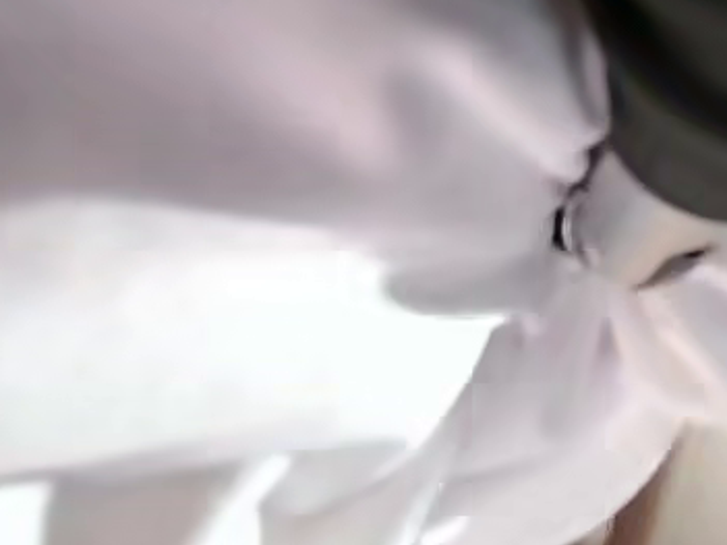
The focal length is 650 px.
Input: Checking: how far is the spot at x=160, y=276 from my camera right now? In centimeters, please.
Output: 8.7
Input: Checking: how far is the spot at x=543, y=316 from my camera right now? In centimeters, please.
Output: 11.8
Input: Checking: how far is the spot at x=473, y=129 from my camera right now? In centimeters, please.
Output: 8.7
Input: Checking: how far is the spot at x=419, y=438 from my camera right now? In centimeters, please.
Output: 12.5
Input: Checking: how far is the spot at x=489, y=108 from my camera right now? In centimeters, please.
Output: 8.5
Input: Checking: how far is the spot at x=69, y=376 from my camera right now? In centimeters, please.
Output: 9.3
